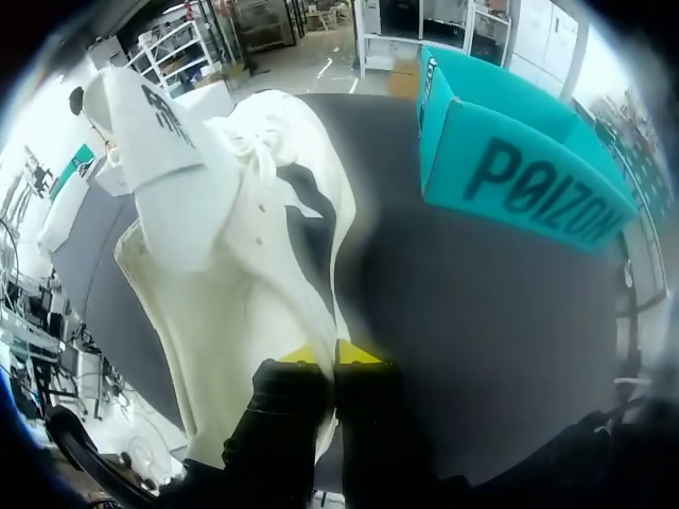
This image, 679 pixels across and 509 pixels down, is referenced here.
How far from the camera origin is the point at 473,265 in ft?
0.775

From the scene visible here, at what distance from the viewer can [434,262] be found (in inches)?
9.64

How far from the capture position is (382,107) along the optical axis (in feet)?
1.267

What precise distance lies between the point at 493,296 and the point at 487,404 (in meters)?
0.133

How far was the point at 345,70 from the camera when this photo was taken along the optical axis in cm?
217.0

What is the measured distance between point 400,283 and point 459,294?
7.4 cm

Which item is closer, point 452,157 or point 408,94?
point 452,157

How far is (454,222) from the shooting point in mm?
262

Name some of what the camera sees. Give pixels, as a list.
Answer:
- white shoe (232, 222)

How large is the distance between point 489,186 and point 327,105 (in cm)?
37.2

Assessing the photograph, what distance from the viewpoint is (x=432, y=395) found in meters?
0.187

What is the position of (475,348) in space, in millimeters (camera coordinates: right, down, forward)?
(162, 102, 198)

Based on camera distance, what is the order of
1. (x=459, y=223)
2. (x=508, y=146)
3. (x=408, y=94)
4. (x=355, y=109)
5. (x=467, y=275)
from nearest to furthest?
(x=508, y=146) < (x=467, y=275) < (x=459, y=223) < (x=355, y=109) < (x=408, y=94)

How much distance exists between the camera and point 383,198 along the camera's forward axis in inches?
11.30

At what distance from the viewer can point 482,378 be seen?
0.600 ft

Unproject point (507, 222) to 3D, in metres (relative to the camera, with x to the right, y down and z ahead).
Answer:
(0.252, -0.050, 0.246)

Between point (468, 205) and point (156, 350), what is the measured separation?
0.487m
